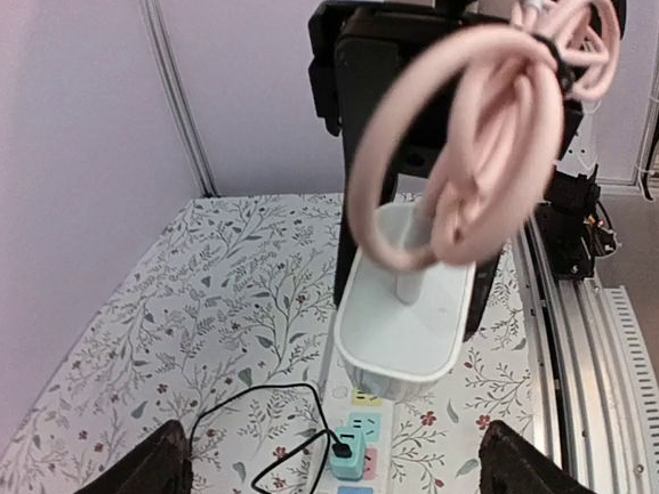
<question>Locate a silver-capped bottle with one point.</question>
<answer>not visible</answer>
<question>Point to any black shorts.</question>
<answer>no black shorts in this image</answer>
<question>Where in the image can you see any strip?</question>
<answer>(x=366, y=480)</answer>
